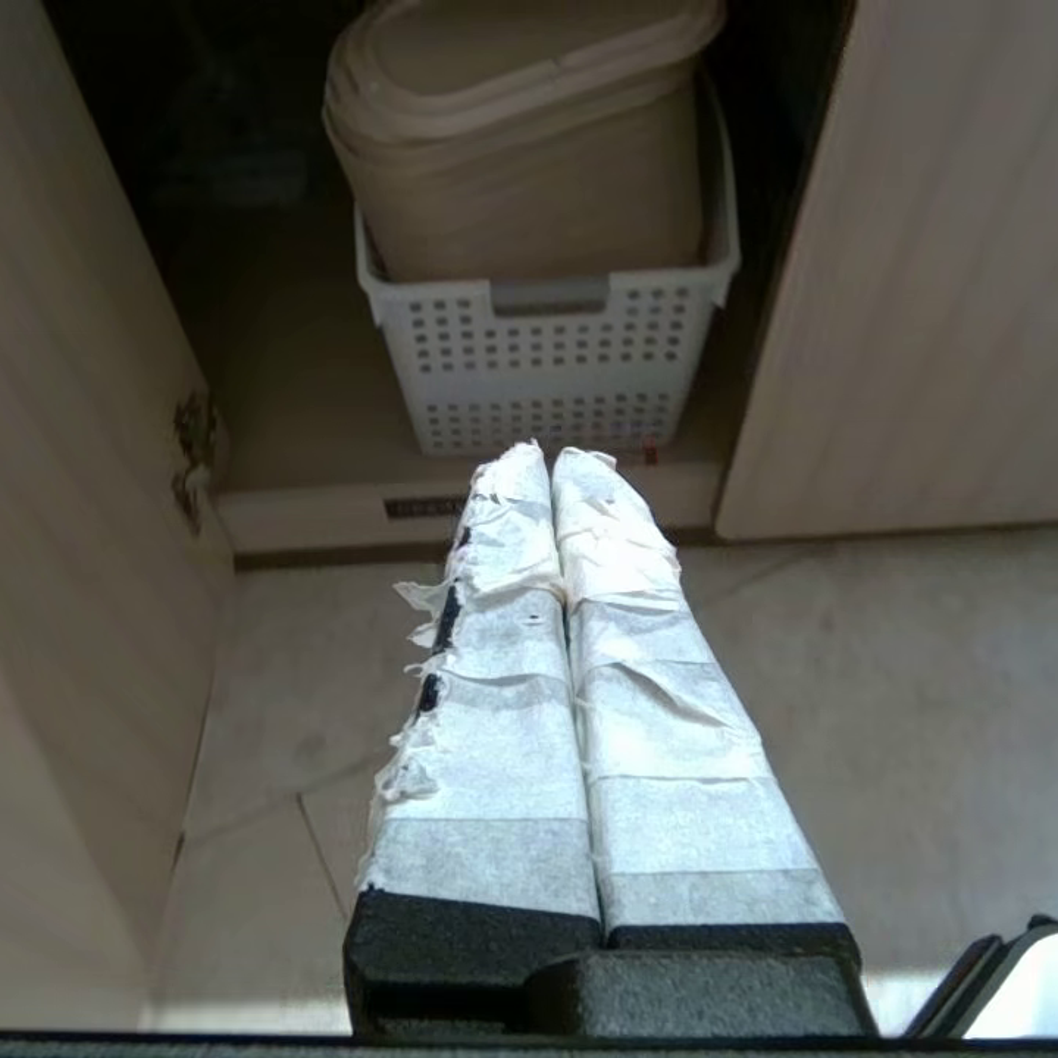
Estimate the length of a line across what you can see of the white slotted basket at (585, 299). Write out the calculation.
Actual span: about 25.5 cm
Edges: (393, 367), (739, 245)
Span in pixels = sqrt((739 - 393)^2 + (367 - 245)^2) = 367 px
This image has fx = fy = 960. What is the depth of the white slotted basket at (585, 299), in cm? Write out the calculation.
Distance = focal length * actual span / span in pixels = 960 * 25.5 / 367 = 66.7 cm
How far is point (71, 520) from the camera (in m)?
0.523
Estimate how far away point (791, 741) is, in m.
0.734
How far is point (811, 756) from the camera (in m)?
0.726
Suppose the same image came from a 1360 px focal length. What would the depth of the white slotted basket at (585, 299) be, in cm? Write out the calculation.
Distance = focal length * actual span / span in pixels = 1360 * 25.5 / 367 = 94.5 cm
